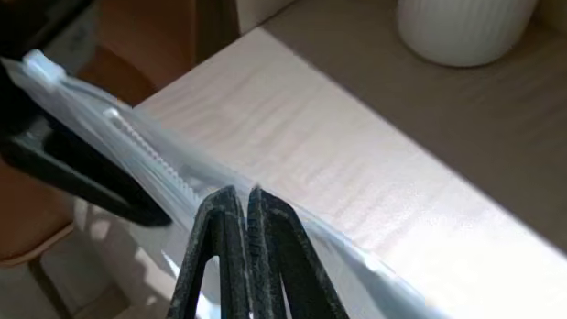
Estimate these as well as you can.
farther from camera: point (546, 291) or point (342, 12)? That would be point (342, 12).
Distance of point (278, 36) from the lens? Roughly 0.497 m.
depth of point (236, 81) Roughly 0.471 m from the viewpoint.
